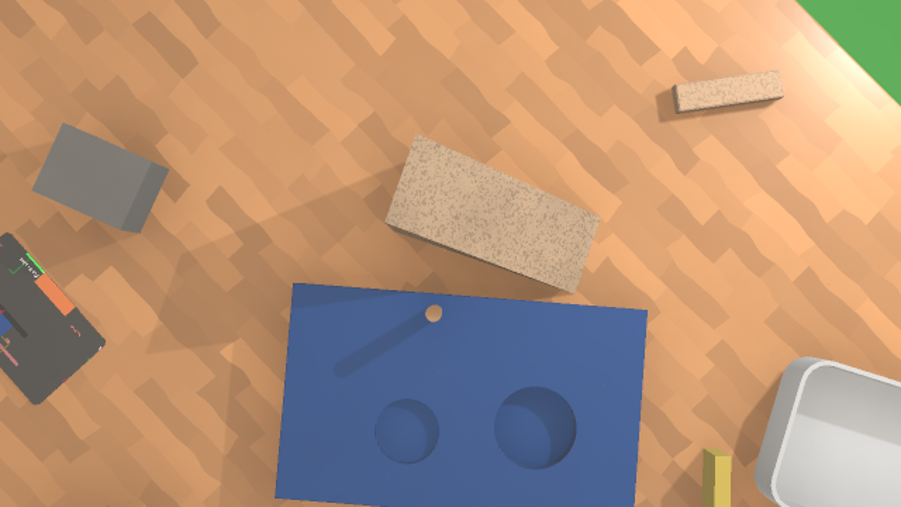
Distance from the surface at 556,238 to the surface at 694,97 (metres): 0.111 metres
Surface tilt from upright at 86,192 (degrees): 90°
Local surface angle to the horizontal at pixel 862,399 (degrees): 0°
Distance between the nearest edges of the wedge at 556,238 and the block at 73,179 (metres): 0.133 metres
